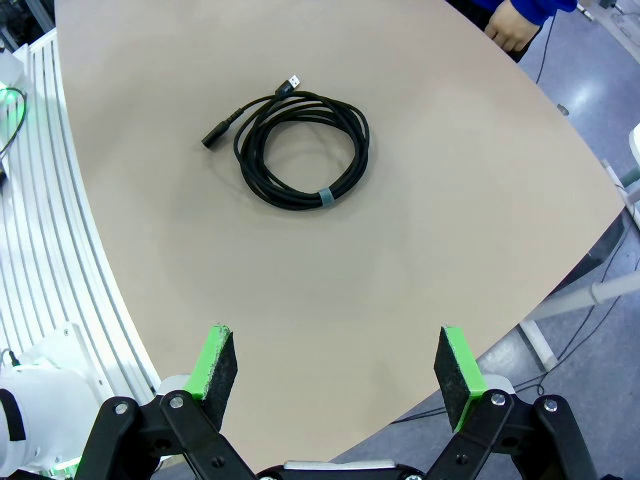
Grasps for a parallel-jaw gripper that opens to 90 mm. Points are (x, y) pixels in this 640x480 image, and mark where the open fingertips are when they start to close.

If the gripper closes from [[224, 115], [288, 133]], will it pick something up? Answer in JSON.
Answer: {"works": true}

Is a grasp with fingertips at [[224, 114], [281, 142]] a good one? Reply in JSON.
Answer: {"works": true}

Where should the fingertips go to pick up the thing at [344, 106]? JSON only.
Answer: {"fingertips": [[244, 102], [283, 133]]}

